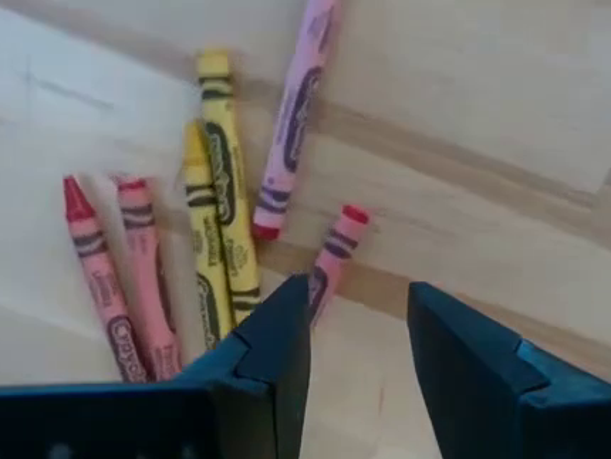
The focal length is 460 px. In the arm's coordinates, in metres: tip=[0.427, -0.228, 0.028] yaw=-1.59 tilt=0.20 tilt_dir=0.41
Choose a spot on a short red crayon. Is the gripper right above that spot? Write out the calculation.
Short red crayon: pixel (333, 255)
Going straight down, the gripper lands at: (370, 261)
Gap right in the picture ≈ -0.010 m
Gap up in the picture ≈ 0.004 m
Picture right, in the arm's axes = (cos(yaw), sin(yaw)) = (cos(-1.59), sin(-1.59)) = (-0.019, -1.000)
Picture up, in the arm's axes = (-sin(yaw), cos(yaw)) = (1.000, -0.019)
Move = gap right * picture right + gap up * picture up = -0.010 * (-0.019, -1.000) + 0.004 * (1.000, -0.019) = (0.004, 0.010) m
Target = tip + move = (0.427, -0.228) + (0.004, 0.010) = (0.431, -0.218) m
Distance to move = sqrt(0.004^2 + 0.010^2) = 0.011 m
Lined up (within 0.02 m)? 0.011 < 0.02, so yes
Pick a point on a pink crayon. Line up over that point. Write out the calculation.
Pink crayon: pixel (297, 98)
Going straight down, the gripper lands at: (370, 261)
Gap right in the picture ≈ -0.020 m
Gap up in the picture ≈ 0.048 m
Picture right, in the arm's axes = (cos(yaw), sin(yaw)) = (cos(-1.59), sin(-1.59)) = (-0.019, -1.000)
Picture up, in the arm's axes = (-sin(yaw), cos(yaw)) = (1.000, -0.019)
Move = gap right * picture right + gap up * picture up = -0.020 * (-0.019, -1.000) + 0.048 * (1.000, -0.019) = (0.048, 0.019) m
Target = tip + move = (0.427, -0.228) + (0.048, 0.019) = (0.475, -0.209) m
Distance to move = sqrt(0.048^2 + 0.019^2) = 0.052 m
Lined up already (within 0.02 m)? 0.052 >= 0.02, so no
